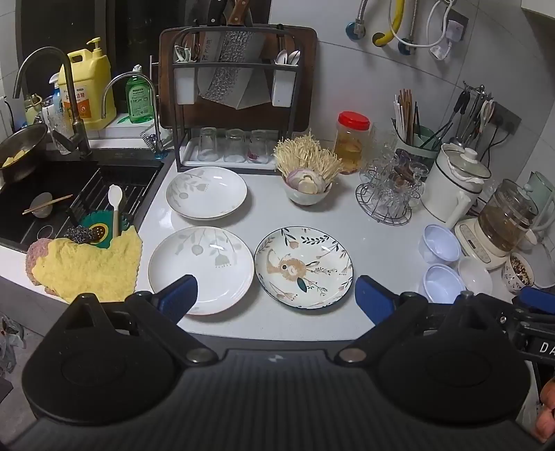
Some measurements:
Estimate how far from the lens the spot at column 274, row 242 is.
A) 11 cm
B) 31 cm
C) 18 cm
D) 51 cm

D

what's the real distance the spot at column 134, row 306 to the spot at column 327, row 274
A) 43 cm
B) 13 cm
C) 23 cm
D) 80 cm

A

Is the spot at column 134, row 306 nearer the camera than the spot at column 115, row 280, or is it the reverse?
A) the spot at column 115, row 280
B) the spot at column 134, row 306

B

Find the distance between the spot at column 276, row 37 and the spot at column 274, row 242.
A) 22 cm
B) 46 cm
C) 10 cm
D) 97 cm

B

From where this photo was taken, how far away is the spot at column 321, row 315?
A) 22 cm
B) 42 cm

B

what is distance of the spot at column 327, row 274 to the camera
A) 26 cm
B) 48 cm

B

